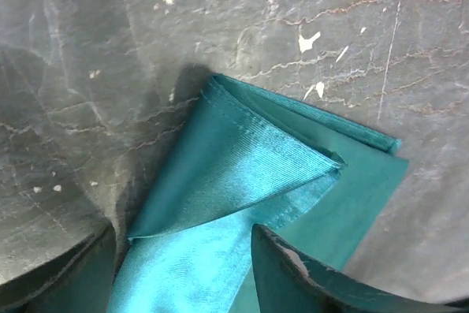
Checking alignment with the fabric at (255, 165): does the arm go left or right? Looks like right.
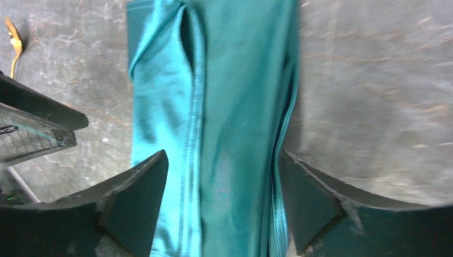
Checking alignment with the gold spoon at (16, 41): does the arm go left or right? Looks like left.
